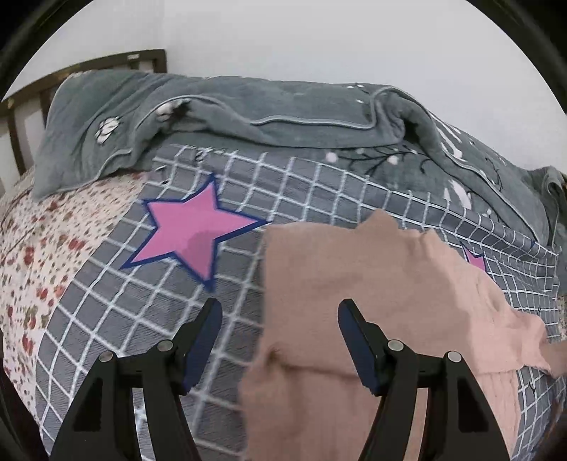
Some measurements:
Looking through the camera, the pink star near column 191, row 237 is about 10 inches away.
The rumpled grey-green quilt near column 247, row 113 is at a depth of 13 inches.
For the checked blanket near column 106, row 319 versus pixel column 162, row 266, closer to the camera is the checked blanket near column 106, row 319.
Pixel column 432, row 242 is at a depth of 11 inches.
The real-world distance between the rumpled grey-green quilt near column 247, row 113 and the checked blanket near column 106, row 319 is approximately 14 inches.
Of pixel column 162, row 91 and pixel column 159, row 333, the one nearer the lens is pixel column 159, row 333.
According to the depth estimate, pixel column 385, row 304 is 8 inches from the camera.
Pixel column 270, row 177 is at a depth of 12 inches.
